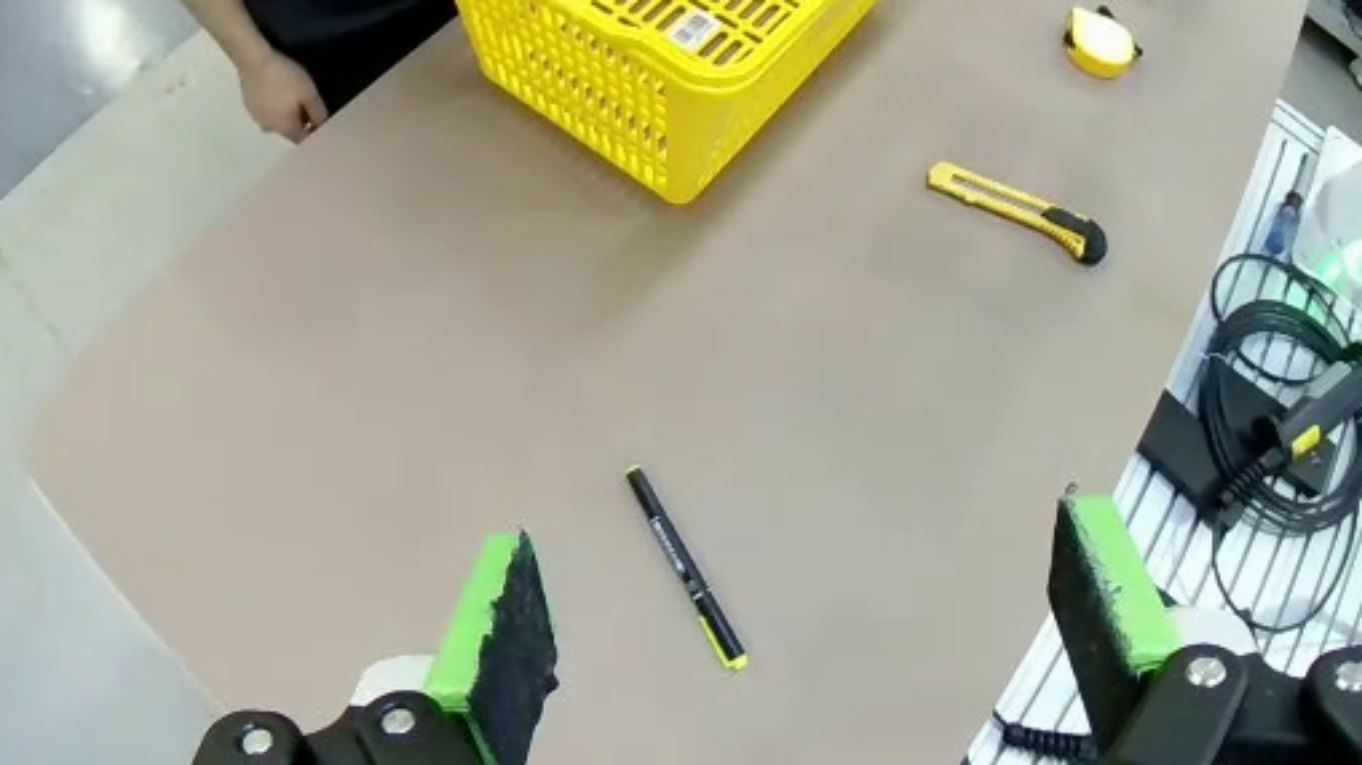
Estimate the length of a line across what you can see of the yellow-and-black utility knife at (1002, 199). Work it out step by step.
True size: about 14.3 cm
Edge pixels: (935, 166), (1105, 251)
Size in the image = sqrt((1105 - 935)^2 + (251 - 166)^2) = 190 px
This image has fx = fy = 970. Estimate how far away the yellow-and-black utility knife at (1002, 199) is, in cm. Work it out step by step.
Distance = focal length * true size / size in the image = 970 * 14.3 / 190 = 73.0 cm
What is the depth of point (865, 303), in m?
0.649
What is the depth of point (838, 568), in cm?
55.7
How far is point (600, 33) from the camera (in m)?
0.495
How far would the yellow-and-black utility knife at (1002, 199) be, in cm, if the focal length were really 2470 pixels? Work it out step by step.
Distance = focal length * true size / size in the image = 2470 * 14.3 / 190 = 185.9 cm
